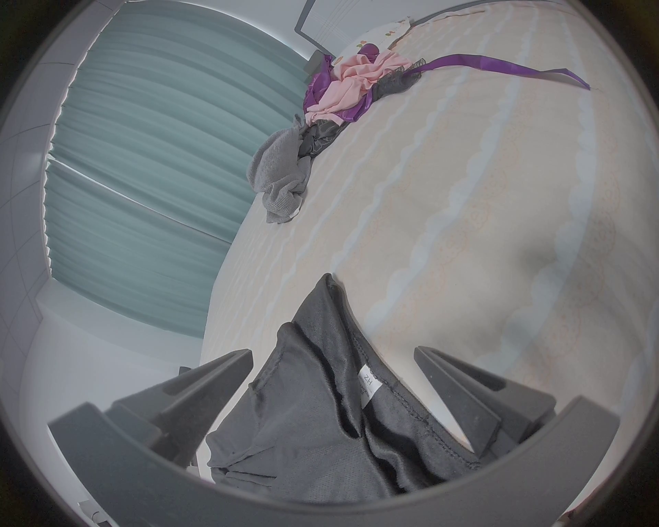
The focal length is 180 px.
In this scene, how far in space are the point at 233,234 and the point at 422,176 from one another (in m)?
1.701

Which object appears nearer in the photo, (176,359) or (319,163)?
(319,163)

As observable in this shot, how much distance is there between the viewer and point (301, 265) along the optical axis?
23.9 cm

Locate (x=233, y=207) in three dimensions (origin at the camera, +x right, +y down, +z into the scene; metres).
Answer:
(-0.833, -0.489, 1.391)

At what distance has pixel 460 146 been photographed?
0.110m

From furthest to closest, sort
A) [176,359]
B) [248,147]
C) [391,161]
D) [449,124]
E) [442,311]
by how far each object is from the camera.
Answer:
[176,359], [248,147], [391,161], [449,124], [442,311]

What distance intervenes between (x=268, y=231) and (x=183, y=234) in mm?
1485

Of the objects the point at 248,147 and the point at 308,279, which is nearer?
the point at 308,279

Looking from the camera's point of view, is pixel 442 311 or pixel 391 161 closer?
pixel 442 311

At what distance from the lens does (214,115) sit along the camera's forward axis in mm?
925

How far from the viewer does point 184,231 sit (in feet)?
4.316

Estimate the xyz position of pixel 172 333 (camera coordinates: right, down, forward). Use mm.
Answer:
(-2099, 936, 1806)

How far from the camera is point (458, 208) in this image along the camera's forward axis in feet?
0.334

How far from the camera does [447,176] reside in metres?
0.115

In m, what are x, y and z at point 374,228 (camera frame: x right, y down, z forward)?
(0.042, -0.033, 0.159)

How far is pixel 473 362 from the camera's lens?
6.8 centimetres

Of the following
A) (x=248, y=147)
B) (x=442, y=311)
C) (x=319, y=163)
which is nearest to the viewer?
(x=442, y=311)

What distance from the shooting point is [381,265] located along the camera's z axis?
0.139m

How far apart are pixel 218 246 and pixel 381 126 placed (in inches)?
68.22

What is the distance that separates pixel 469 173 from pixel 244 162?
1558 mm

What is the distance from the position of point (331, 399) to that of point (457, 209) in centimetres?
16.2

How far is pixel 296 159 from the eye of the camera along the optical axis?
0.368 m

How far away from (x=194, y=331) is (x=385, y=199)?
2797mm
